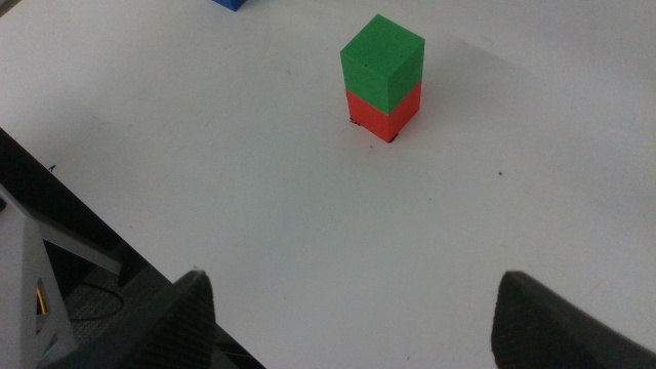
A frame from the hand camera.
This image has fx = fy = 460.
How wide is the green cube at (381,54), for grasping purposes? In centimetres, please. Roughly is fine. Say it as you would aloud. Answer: Seven centimetres.
